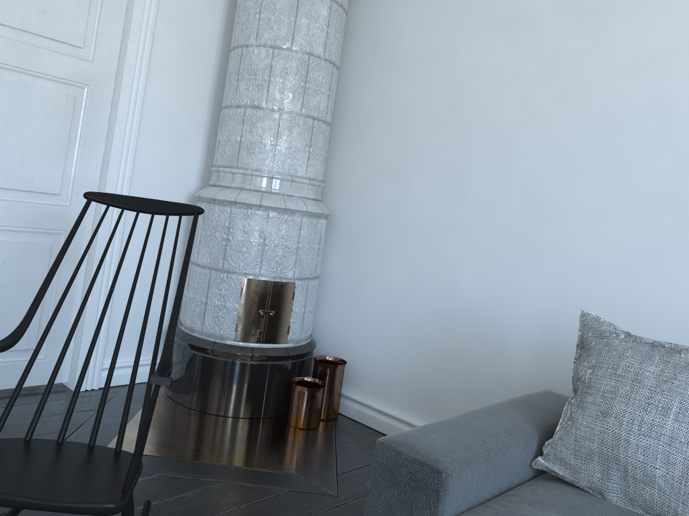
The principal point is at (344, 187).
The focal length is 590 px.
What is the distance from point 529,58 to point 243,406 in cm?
209

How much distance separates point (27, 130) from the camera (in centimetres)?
271

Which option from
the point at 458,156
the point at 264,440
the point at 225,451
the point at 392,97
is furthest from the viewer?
the point at 392,97

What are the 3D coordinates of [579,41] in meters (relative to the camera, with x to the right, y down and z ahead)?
(0.99, -0.61, 2.49)

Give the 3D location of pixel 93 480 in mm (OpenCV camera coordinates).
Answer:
(-568, 663, 1338)

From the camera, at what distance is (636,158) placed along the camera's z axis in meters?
2.28

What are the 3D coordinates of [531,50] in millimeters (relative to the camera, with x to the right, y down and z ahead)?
(833, -609, 2633)

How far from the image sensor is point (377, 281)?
306cm

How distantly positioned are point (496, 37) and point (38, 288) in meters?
2.46

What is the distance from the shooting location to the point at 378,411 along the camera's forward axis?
2.94 meters

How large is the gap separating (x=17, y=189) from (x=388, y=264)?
179 cm

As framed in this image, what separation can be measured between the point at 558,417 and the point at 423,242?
44.7 inches

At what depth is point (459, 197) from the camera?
2.79m

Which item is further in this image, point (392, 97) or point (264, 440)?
point (392, 97)

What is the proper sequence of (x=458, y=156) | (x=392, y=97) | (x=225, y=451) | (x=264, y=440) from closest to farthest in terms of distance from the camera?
(x=225, y=451)
(x=264, y=440)
(x=458, y=156)
(x=392, y=97)

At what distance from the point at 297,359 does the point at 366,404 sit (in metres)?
0.41

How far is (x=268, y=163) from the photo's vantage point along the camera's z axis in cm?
295

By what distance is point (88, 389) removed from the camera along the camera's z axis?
9.60ft

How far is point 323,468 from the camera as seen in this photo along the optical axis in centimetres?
241

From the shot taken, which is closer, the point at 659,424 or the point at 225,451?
the point at 659,424

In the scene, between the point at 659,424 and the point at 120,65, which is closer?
the point at 659,424

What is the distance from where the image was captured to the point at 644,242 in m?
2.22

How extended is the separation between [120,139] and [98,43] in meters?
0.48
